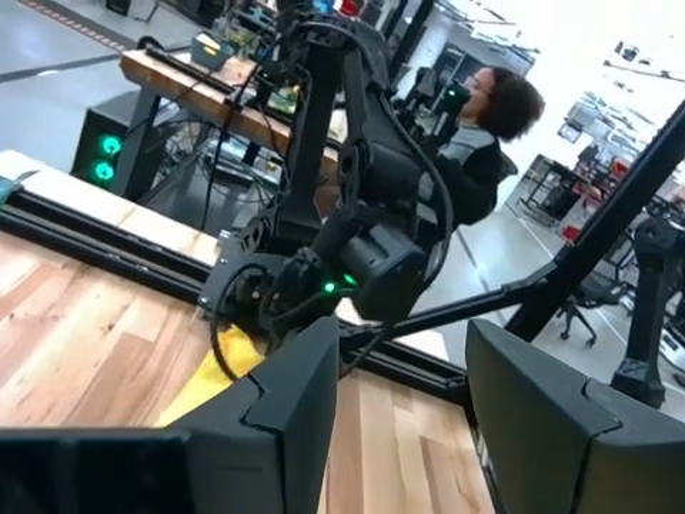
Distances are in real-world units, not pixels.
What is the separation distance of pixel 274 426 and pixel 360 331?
597 millimetres

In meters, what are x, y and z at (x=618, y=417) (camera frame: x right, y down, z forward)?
(0.037, 0.022, 0.060)

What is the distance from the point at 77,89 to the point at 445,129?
148.22 inches

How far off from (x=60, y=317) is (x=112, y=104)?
71.46 inches

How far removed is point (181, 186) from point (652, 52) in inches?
194.92

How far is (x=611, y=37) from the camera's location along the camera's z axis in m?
4.71

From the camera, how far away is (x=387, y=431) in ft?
1.94

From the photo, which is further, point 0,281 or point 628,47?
point 628,47

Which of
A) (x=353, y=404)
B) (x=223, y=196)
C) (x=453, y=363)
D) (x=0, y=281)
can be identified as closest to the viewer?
(x=0, y=281)

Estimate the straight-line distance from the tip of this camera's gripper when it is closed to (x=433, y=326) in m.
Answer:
0.56

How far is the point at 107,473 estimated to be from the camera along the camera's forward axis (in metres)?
0.04

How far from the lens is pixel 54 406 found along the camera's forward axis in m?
0.42

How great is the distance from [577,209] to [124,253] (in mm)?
5484

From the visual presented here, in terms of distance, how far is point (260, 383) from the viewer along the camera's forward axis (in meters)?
0.07

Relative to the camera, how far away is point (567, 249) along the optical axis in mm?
594

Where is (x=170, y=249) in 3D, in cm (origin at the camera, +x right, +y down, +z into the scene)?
(-24.3, -1.1, 67.1)

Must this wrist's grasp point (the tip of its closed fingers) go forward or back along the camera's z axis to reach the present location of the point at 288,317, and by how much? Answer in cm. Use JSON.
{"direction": "forward", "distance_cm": 39.7}

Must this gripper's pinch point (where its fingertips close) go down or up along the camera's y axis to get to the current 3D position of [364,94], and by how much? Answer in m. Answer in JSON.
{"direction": "up", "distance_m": 0.185}

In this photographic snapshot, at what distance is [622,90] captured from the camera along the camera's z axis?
487.0 centimetres

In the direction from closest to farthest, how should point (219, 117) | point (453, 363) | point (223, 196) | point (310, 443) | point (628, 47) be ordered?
point (310, 443) < point (453, 363) < point (219, 117) < point (223, 196) < point (628, 47)

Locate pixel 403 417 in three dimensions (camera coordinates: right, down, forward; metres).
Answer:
(0.084, 0.221, 0.628)

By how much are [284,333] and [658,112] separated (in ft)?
19.08

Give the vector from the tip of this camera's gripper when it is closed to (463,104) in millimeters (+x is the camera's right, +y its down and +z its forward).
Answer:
(121, -193, 411)

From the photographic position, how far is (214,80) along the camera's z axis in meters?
1.70

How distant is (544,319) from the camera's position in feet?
2.07

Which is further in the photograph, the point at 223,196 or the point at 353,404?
the point at 223,196

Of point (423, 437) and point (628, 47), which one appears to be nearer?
point (423, 437)
